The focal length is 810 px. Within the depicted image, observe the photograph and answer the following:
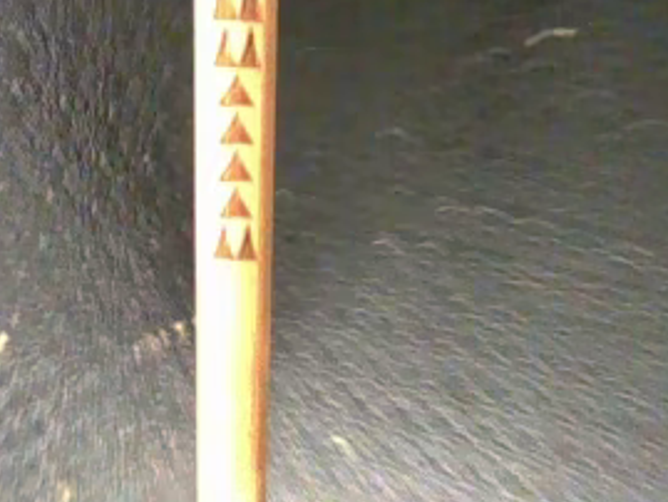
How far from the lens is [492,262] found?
116 mm

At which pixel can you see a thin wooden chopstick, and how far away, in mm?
[237, 157], 75 mm

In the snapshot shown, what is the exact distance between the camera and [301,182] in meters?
0.109

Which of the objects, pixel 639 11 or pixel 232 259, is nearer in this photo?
pixel 232 259

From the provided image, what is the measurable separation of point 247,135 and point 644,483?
0.088 metres

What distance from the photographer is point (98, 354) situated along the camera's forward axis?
11.2cm

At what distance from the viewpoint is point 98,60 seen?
0.102 m

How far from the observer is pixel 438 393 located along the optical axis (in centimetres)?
12.0

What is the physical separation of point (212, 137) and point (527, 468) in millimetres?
76

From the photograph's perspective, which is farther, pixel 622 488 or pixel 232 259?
pixel 622 488

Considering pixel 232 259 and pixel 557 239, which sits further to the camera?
pixel 557 239

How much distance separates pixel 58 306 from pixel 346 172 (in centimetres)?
4.4

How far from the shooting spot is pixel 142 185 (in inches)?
4.21

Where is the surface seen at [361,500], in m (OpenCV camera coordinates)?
(0.004, 0.038, 0.122)

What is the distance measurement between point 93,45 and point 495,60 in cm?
5.2

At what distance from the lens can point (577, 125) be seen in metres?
0.112

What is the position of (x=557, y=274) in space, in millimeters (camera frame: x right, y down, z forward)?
(31, 3, 117)

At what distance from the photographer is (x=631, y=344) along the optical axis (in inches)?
4.76
